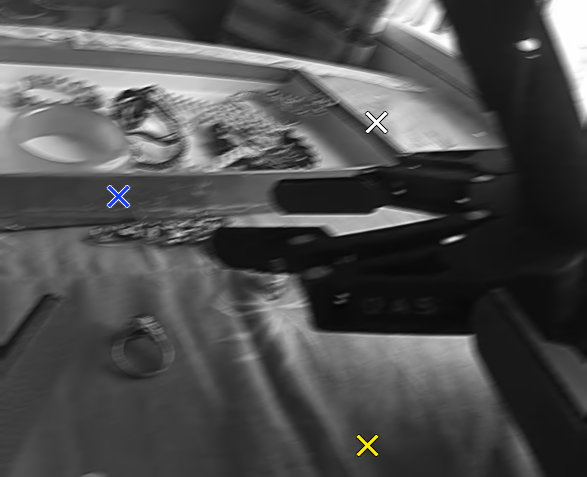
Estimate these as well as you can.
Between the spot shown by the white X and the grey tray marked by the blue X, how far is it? around 338mm
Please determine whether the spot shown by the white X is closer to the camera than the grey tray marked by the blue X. no
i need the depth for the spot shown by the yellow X around 187mm
